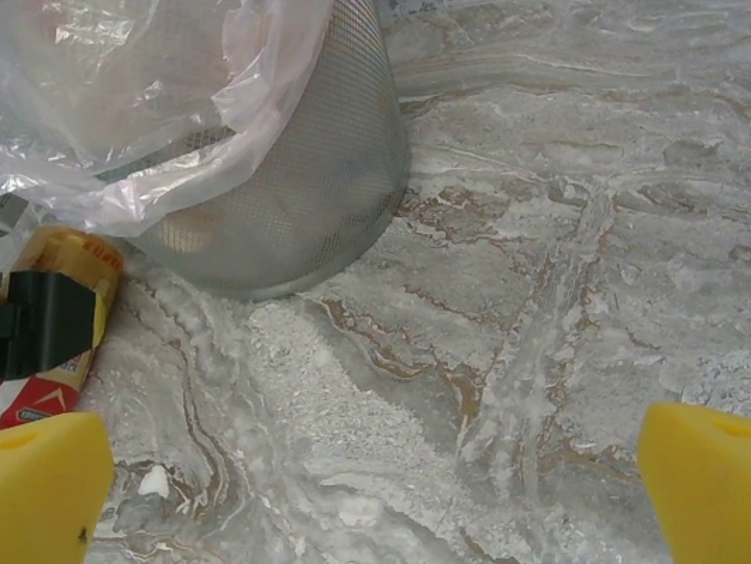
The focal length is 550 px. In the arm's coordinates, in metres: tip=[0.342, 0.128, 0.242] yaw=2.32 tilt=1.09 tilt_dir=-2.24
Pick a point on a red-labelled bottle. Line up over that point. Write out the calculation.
Red-labelled bottle: pixel (14, 402)
Going straight down, the gripper lands at: (504, 555)
Offset right in the image ≈ -0.283 m
Offset up in the image ≈ 0.089 m
Image right, in the arm's axes = (cos(yaw), sin(yaw)) = (cos(2.32), sin(2.32)) = (-0.681, 0.732)
Image up, in the arm's axes = (-sin(yaw), cos(yaw)) = (-0.732, -0.681)
Move = offset right * image right + offset up * image up = -0.283 * (-0.681, 0.732) + 0.089 * (-0.732, -0.681) = (0.128, -0.268) m
Target = tip + move = (0.342, 0.128) + (0.128, -0.268) = (0.470, -0.140) m
Distance to move = sqrt(0.128^2 + (-0.268)^2) = 0.297 m
Lined up already (within 0.02 m)? 0.297 >= 0.02, so no
